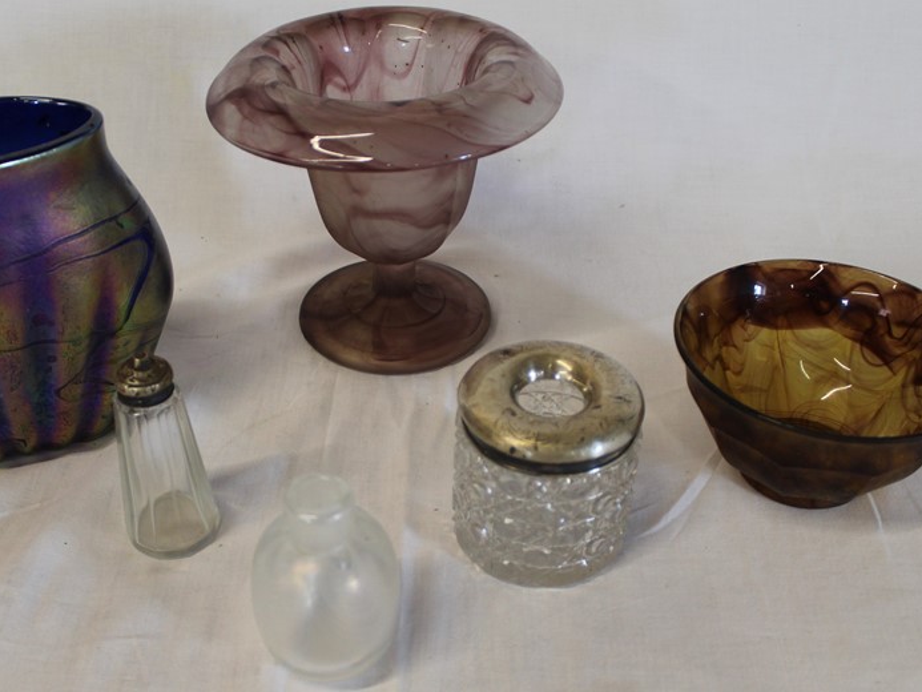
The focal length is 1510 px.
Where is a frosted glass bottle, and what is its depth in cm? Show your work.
Pixel: (326, 584)
Opposite edges: (315, 475), (331, 680)
Size in pixels = sqrt((331 - 315)^2 + (680 - 475)^2) = 206 px
Physical size: about 7.9 cm
Distance from the camera = focal length * physical size / size in pixels = 1510 * 7.9 / 206 = 57.9 cm
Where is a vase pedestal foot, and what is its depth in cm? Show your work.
Pixel: (394, 318)
Opposite edges: (298, 320), (488, 318)
Size in pixels = sqrt((488 - 298)^2 + (320 - 318)^2) = 190 px
Physical size: about 9.9 cm
Distance from the camera = focal length * physical size / size in pixels = 1510 * 9.9 / 190 = 78.7 cm
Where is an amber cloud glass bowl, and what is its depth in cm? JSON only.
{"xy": [828, 374], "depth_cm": 71.4}
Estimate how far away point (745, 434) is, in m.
0.63
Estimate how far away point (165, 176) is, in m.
0.89
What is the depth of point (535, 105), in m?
0.69
